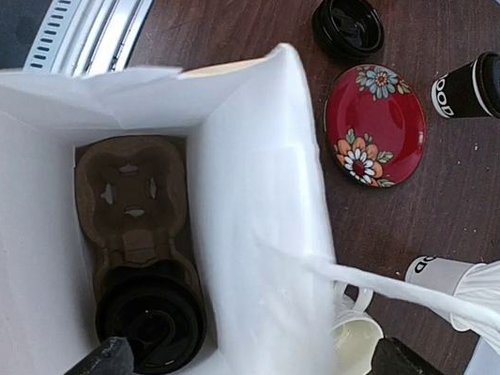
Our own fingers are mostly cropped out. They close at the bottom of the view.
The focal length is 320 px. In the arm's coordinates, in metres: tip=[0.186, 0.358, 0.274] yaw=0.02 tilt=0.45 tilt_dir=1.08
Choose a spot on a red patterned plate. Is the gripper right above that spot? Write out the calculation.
Red patterned plate: pixel (375, 127)
Where the gripper would land: (198, 237)
Gap right in the image: about 0.224 m
Gap up in the image: about 0.128 m
Image right, in the arm's axes = (cos(yaw), sin(yaw)) = (cos(0.02), sin(0.02)) = (1.000, 0.020)
Image up, in the arm's axes = (-sin(yaw), cos(yaw)) = (-0.020, 1.000)
Move = gap right * image right + gap up * image up = 0.224 * (1.000, 0.020) + 0.128 * (-0.020, 1.000) = (0.221, 0.132) m
Target = tip + move = (0.186, 0.358) + (0.221, 0.132) = (0.407, 0.490) m
Length of the move = sqrt(0.221^2 + 0.132^2) = 0.257 m
Lined up (within 0.02 m)? 0.257 >= 0.02, so no
